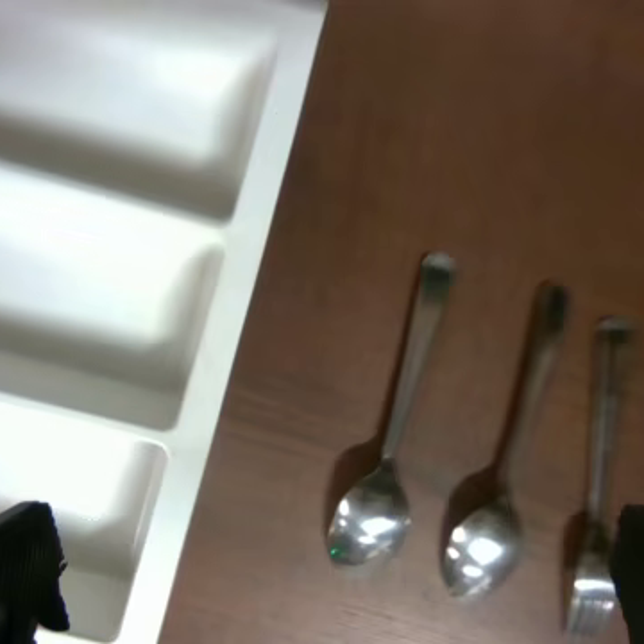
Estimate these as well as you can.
Fingertip proximity: the spoon @ <372, 516> or the metal fork @ <594, 593>? Tell me briefly. Looks like the spoon.
